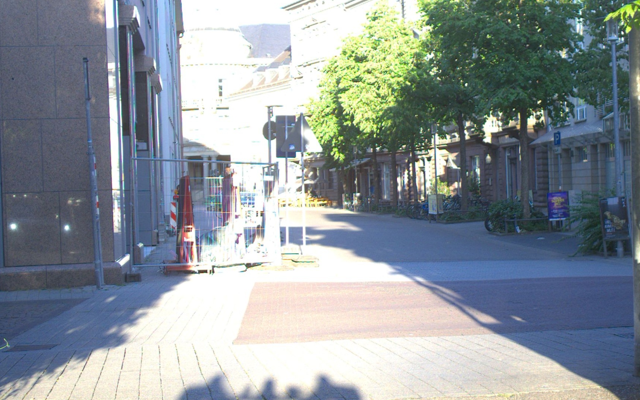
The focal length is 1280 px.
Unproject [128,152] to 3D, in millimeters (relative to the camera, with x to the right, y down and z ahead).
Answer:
(-3365, -823, 22475)

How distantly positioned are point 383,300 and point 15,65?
738 cm

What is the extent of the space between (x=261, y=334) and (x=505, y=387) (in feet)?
17.3

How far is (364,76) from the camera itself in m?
76.6

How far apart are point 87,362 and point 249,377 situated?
7.51ft

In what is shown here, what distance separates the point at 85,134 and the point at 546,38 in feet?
73.5

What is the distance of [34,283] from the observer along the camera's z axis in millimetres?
20298

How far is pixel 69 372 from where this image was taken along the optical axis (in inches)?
425

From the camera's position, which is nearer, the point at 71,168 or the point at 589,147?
the point at 71,168

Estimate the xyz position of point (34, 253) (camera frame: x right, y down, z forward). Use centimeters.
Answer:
(-456, 85, 2039)

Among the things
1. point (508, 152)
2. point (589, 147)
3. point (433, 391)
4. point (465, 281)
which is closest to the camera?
point (433, 391)

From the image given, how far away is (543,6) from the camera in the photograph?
133 ft

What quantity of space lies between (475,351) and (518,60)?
32.9 meters

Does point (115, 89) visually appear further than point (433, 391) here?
Yes

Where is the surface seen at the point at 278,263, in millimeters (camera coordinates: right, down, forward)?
(-780, 1186, 23902)

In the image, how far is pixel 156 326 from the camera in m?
14.7

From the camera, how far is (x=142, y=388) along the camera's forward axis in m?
9.49

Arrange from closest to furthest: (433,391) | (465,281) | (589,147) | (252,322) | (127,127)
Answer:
(433,391)
(252,322)
(465,281)
(127,127)
(589,147)

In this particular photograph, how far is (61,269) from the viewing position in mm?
20328

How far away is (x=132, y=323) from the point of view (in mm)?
15286

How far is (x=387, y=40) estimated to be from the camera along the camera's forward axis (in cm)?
7513

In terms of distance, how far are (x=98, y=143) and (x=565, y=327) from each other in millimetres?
9945

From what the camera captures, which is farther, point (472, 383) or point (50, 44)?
point (50, 44)
